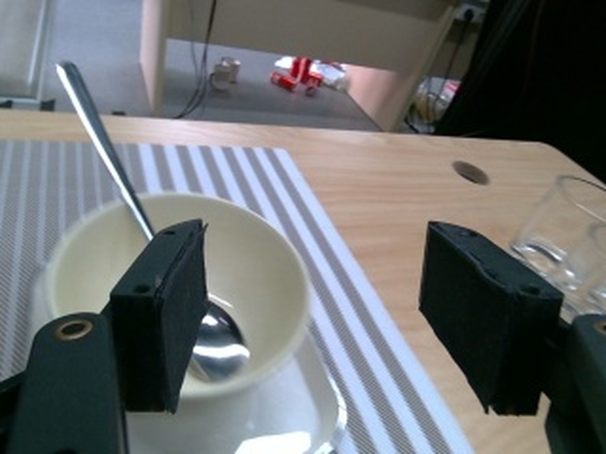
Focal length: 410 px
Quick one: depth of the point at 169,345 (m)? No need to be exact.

That's 0.07 metres.

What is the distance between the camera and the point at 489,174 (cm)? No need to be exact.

54 centimetres from the camera.

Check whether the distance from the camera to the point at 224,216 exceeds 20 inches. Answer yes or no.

no

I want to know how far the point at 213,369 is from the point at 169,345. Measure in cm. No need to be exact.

Best guess: 14 centimetres.

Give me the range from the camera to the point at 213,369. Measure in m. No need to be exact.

The depth is 0.20 metres.

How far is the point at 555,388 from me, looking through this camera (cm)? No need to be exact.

It's about 7 centimetres away.

